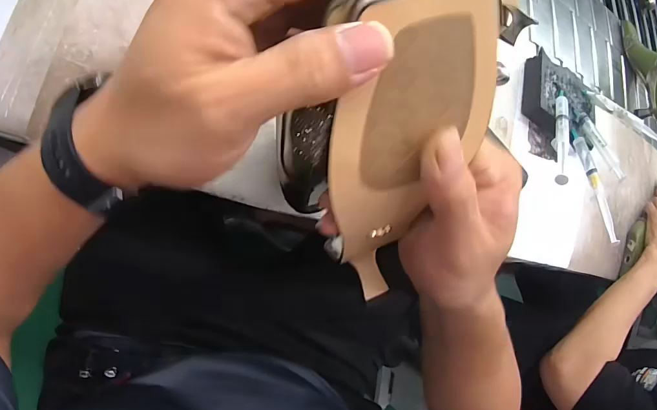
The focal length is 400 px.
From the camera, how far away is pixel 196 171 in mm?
136

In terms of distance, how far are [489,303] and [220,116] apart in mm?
202

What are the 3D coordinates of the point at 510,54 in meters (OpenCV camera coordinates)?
(0.254, -0.190, 0.470)

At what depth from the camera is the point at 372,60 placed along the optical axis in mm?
124

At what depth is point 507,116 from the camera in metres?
0.431

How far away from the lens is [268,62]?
0.116 m

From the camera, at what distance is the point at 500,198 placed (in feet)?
0.625

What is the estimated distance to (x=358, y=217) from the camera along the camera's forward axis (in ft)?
0.653

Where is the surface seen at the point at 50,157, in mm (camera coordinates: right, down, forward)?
(-120, -19, 142)

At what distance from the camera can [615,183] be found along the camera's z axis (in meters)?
0.531

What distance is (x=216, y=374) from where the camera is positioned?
342mm

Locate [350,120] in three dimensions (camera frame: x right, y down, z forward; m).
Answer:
(0.009, -0.033, 0.155)

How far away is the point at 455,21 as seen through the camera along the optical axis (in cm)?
13.6
